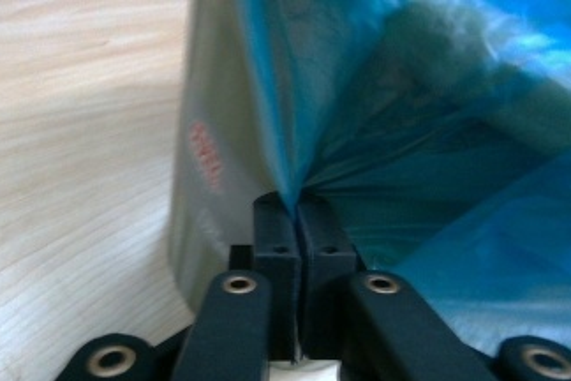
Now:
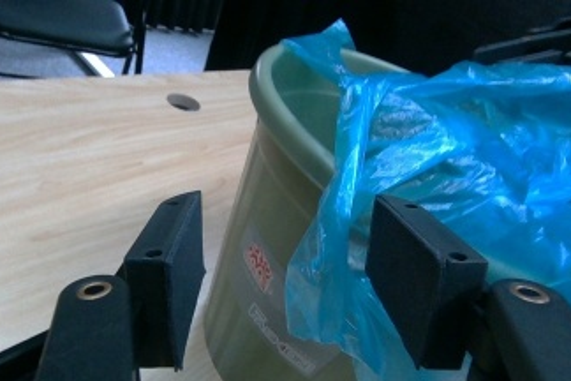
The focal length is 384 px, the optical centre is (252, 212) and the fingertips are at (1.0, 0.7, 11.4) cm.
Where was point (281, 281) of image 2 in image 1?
[231, 172]
